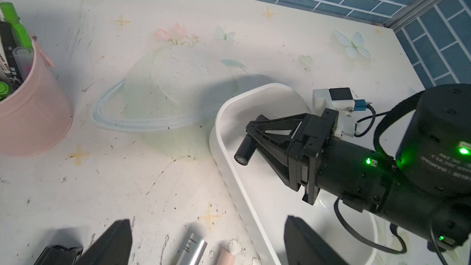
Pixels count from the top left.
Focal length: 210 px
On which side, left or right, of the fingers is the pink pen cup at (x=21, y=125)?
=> Left, judging by the image.
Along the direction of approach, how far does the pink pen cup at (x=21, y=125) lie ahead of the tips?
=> 102 millimetres along the approach axis.
